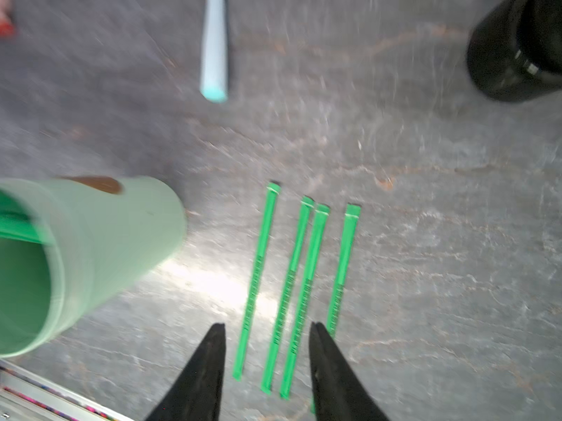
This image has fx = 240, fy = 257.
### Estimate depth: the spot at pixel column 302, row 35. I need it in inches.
I'd say 9.9 in.

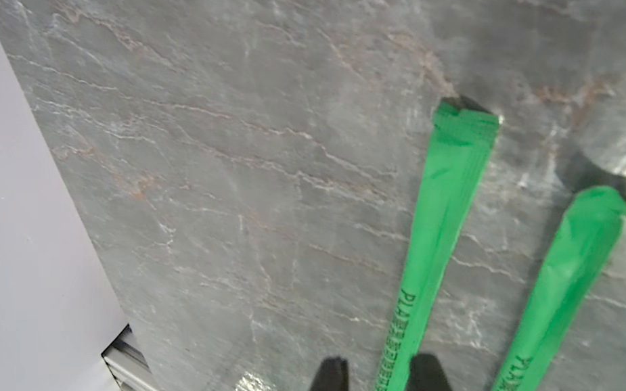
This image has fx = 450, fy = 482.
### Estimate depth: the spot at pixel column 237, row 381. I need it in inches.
I'd say 12.6 in.

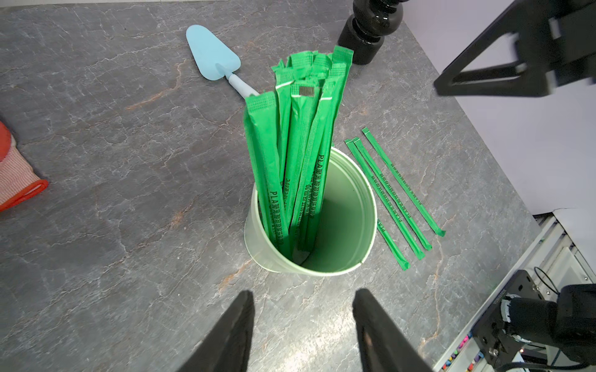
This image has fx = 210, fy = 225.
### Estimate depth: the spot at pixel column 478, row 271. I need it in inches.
I'd say 15.5 in.

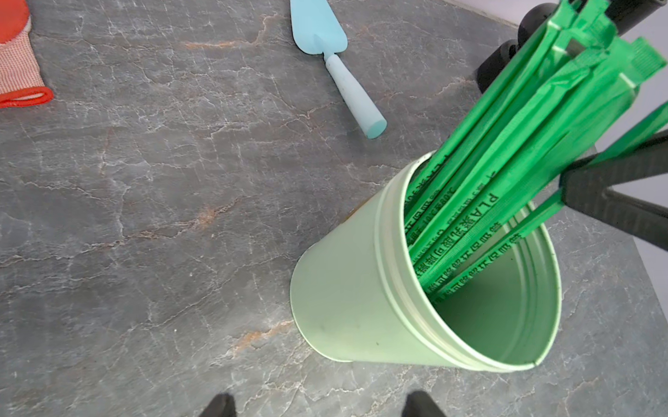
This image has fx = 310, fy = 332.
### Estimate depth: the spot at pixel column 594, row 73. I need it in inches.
I'd say 4.8 in.

